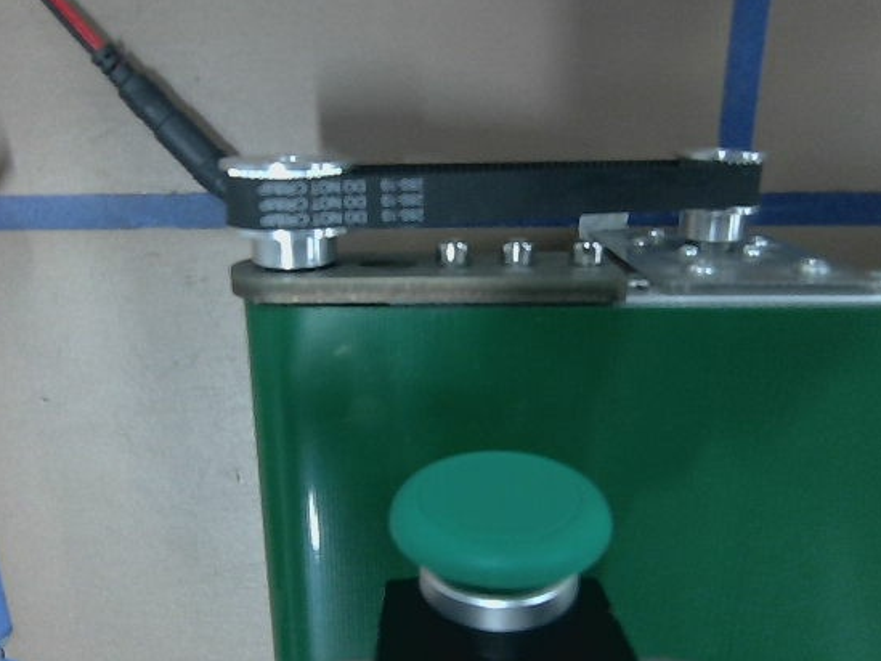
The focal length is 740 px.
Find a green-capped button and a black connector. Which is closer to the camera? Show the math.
Green-capped button: at (495, 520), depth ≈ 14.0 cm
Black connector: at (174, 127), depth ≈ 20.3 cm
Compare the depths: 14.0 < 20.3
Closer: green-capped button
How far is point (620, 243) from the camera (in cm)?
17.9
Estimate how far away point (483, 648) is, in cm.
13.5
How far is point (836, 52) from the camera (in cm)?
20.5
